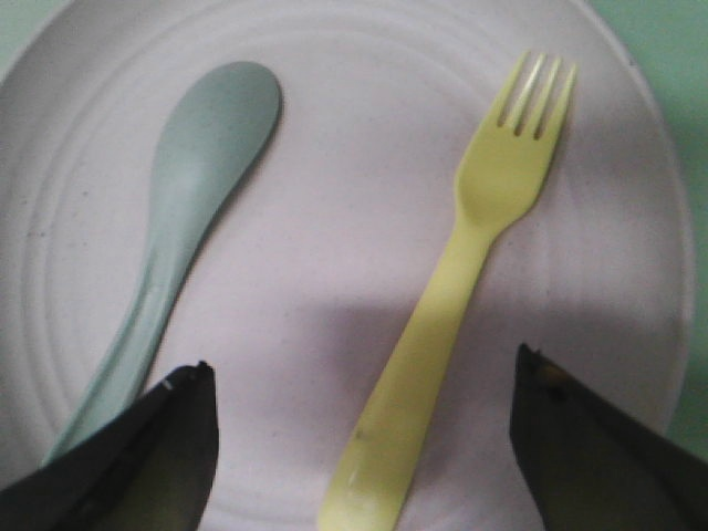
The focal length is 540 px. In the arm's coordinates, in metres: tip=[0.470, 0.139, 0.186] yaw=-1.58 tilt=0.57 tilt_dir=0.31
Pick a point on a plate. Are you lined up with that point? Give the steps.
Plate: at (311, 271)
Where the gripper would land: (396, 387)
Offset right in the picture: about -0.027 m
Offset up in the picture: about 0.037 m
Picture right, in the arm's axes = (cos(yaw), sin(yaw)) = (cos(-1.58), sin(-1.58)) = (-0.009, -1.000)
Picture up, in the arm's axes = (-sin(yaw), cos(yaw)) = (1.000, -0.009)
Move = offset right * picture right + offset up * picture up = -0.027 * (-0.009, -1.000) + 0.037 * (1.000, -0.009) = (0.037, 0.027) m
Target = tip + move = (0.470, 0.139) + (0.037, 0.027) = (0.507, 0.166) m
Length of the move = sqrt(0.037^2 + 0.027^2) = 0.046 m
Lined up (within 0.02 m)? 0.046 >= 0.02, so no
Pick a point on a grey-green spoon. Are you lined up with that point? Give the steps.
Grey-green spoon: at (217, 132)
Where the gripper would land: (396, 387)
Offset right in the picture: about -0.053 m
Offset up in the picture: about 0.081 m
Picture right, in the arm's axes = (cos(yaw), sin(yaw)) = (cos(-1.58), sin(-1.58)) = (-0.009, -1.000)
Picture up, in the arm's axes = (-sin(yaw), cos(yaw)) = (1.000, -0.009)
Move = offset right * picture right + offset up * picture up = -0.053 * (-0.009, -1.000) + 0.081 * (1.000, -0.009) = (0.081, 0.052) m
Target = tip + move = (0.470, 0.139) + (0.081, 0.052) = (0.551, 0.191) m
Length of the move = sqrt(0.081^2 + 0.052^2) = 0.096 m
Lined up (within 0.02 m)? 0.096 >= 0.02, so no
